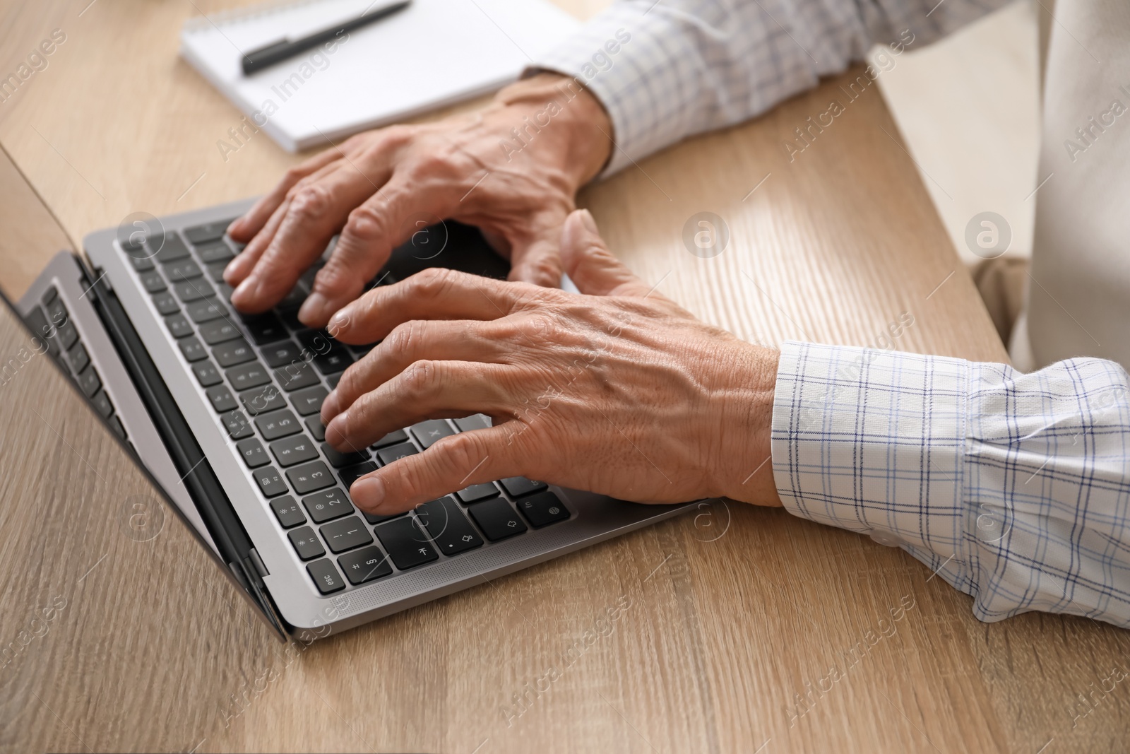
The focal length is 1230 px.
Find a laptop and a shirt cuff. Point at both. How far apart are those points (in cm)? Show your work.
Laptop: at (270, 426), depth: about 57.8 cm
Shirt cuff: at (876, 448), depth: about 54.5 cm
Difference across the image: about 27.6 cm
Depth difference = 57.8 - 54.5 = 3.3 cm
Straight-line distance = sqrt(difference across the image^2 + depth difference^2) = sqrt(27.6^2 + 3.3^2) = 27.8 cm
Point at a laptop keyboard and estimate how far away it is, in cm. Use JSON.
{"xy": [292, 431], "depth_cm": 57.6}
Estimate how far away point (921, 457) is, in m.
0.538
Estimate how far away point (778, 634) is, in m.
0.511
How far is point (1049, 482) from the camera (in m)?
0.524
